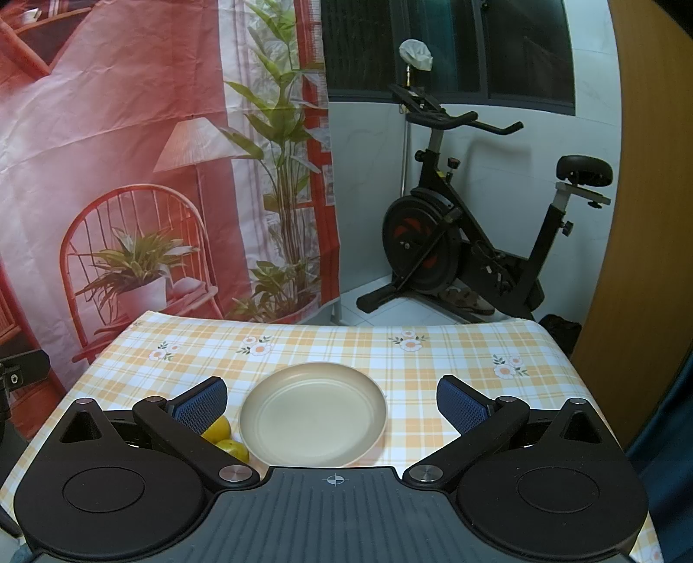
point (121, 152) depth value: 56.9 cm
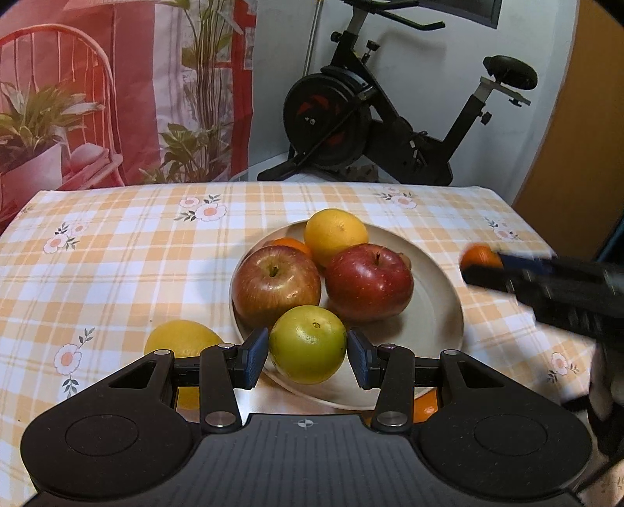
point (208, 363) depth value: 8.8 cm
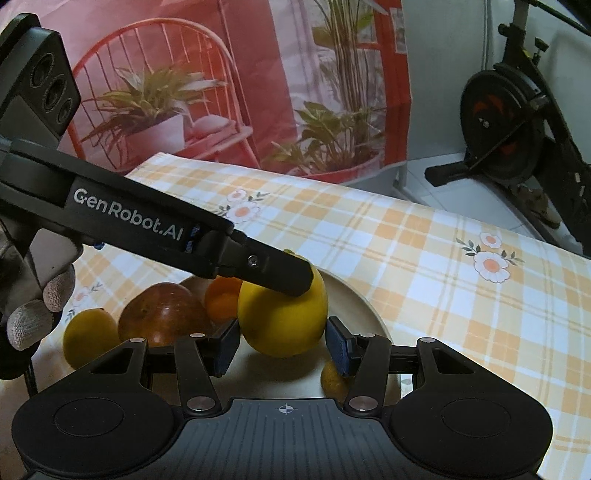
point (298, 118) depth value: 64.1 cm
